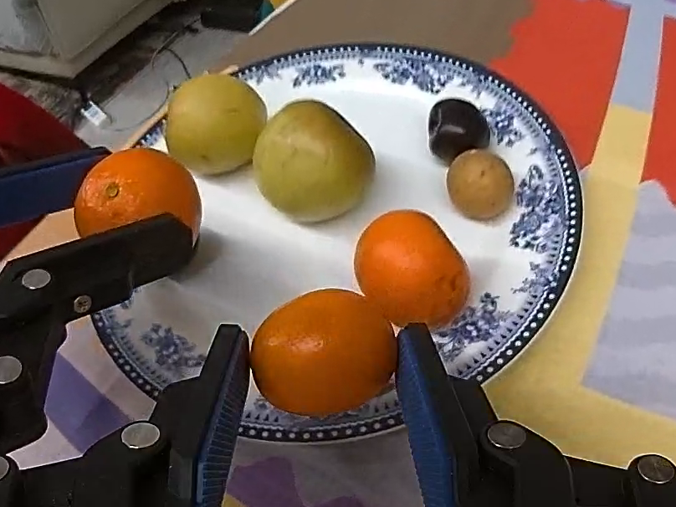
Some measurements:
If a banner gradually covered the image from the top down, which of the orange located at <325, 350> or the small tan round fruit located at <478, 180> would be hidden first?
the small tan round fruit
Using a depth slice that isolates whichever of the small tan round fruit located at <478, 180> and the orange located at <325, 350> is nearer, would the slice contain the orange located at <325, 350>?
yes
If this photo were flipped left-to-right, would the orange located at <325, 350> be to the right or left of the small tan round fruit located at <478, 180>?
right
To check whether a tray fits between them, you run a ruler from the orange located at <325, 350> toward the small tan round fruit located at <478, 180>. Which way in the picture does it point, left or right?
right
